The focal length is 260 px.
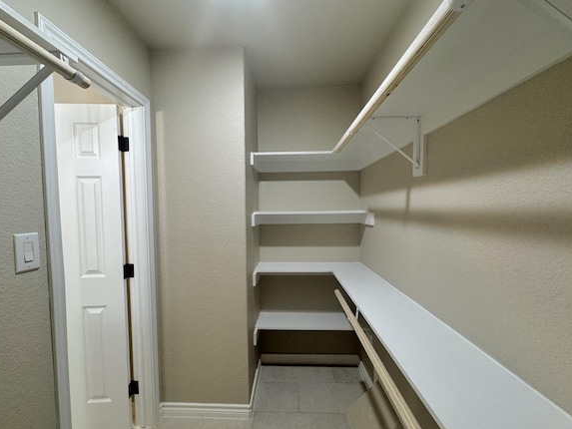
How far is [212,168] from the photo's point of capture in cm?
172

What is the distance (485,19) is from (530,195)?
1.40 feet

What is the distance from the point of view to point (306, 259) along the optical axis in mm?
2338

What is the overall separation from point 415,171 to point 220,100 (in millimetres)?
1260

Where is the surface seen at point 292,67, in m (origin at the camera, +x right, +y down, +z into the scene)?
(0.05, -1.10, 2.01)

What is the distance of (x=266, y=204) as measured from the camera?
2.35m

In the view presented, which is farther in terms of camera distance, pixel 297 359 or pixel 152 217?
pixel 297 359

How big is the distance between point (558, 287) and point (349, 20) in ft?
5.14

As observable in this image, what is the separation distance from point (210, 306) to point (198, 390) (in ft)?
1.95

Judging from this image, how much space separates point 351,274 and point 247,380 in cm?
102

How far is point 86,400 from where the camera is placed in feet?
5.30

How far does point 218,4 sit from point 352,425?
8.29 ft

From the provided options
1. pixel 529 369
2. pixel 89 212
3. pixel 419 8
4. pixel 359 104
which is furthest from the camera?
pixel 359 104

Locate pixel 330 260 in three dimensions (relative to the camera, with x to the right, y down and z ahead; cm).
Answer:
(39, 42, 234)

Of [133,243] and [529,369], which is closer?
[529,369]

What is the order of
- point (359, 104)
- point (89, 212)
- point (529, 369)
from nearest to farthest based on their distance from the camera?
point (529, 369) < point (89, 212) < point (359, 104)

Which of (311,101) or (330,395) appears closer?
(330,395)

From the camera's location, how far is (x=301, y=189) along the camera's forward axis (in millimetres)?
2346

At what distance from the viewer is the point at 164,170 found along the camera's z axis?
5.68 ft

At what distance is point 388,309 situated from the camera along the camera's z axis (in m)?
1.21

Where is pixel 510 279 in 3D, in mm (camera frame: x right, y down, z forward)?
(621, 183, 745)

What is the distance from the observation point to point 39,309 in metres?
0.92

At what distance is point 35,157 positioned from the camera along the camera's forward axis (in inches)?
36.3
